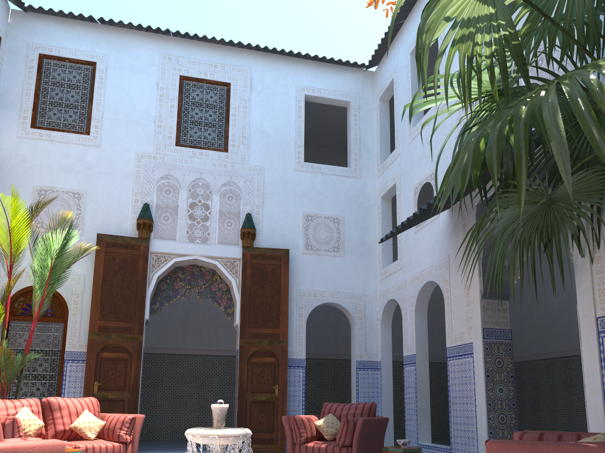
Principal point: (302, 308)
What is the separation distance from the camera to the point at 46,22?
6262 millimetres

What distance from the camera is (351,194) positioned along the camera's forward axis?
22.5 ft

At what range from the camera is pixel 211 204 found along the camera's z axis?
20.8ft

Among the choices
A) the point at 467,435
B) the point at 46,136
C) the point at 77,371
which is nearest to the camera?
the point at 467,435

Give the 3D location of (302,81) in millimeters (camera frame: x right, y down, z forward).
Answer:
(4, -3063, 6970)

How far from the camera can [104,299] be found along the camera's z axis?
5754 mm

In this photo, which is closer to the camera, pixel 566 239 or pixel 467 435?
pixel 566 239

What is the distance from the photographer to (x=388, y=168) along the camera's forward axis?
658 cm

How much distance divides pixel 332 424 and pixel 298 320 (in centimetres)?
196

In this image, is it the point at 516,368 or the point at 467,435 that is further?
the point at 516,368

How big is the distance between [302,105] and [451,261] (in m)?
3.32

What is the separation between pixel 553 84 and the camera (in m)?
1.86

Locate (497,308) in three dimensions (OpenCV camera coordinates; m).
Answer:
(1.66, 0.00, 4.42)

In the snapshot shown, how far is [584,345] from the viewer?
324cm

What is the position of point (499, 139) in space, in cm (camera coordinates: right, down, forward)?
(69, -59, 181)

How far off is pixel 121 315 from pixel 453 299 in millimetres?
3567

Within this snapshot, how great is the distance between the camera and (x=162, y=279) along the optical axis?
20.8 feet

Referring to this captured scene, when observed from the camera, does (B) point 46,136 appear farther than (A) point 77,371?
Yes

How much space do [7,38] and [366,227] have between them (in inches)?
192

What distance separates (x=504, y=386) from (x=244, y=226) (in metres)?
3.52

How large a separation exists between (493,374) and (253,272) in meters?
3.08

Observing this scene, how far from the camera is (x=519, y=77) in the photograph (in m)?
2.71

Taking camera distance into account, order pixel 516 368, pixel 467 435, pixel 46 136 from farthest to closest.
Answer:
pixel 516 368 > pixel 46 136 > pixel 467 435
